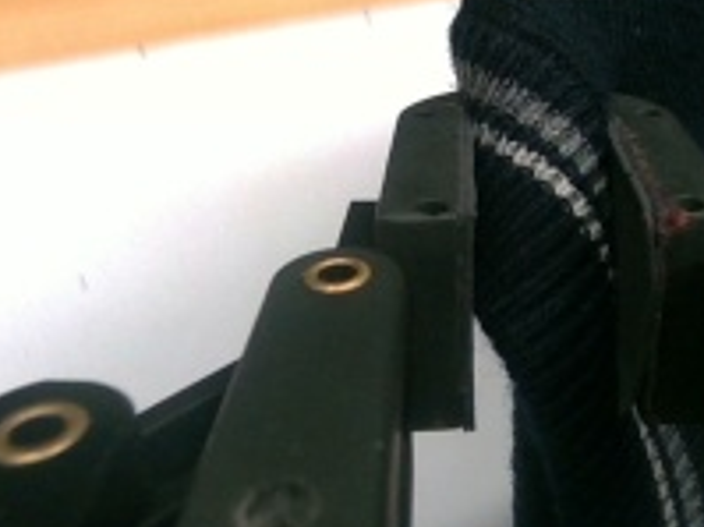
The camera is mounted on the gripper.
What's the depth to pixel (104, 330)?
9 inches
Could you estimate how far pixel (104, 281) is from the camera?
9 inches
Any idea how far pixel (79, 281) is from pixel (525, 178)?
6 inches
